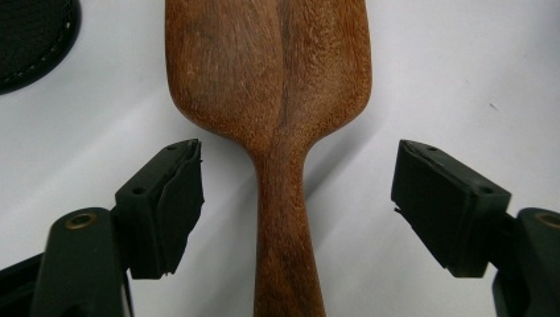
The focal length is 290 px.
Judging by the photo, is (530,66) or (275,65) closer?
(275,65)

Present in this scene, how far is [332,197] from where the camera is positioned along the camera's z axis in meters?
0.134

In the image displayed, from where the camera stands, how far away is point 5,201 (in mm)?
121

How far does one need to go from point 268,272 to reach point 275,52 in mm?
78

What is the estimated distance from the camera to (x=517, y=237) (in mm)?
63

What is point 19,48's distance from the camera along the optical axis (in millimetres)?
125

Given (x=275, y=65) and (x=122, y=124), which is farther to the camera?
(x=122, y=124)

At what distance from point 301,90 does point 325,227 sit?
0.063 metres

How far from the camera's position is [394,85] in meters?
0.153

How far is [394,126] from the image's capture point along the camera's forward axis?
14.7 cm

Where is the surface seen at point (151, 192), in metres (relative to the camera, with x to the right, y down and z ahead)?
(-0.030, 0.008, 0.067)

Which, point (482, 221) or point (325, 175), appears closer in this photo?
point (482, 221)

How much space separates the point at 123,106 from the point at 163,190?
0.285 feet

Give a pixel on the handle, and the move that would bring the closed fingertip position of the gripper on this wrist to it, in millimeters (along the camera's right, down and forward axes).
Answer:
(284, 251), offset (-8, 30, -12)

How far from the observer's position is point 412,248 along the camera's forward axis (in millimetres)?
131

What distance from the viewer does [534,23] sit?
173mm

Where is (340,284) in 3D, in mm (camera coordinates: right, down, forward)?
(26, 55, 124)

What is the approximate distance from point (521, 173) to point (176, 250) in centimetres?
16.8
